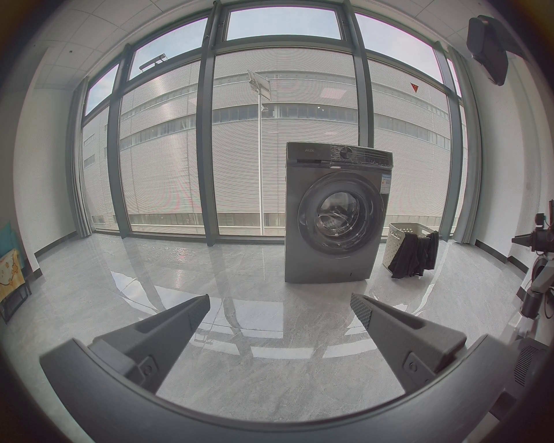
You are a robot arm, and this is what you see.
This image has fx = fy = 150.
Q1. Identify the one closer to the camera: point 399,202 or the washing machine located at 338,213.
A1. The washing machine located at 338,213

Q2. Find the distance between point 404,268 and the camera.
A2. Approx. 0.792 m

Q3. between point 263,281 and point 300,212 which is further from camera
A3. Point 263,281

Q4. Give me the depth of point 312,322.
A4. Approx. 0.646 m

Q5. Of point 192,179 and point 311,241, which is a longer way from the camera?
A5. Point 192,179

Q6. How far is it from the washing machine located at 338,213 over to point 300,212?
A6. Approx. 0.263 m

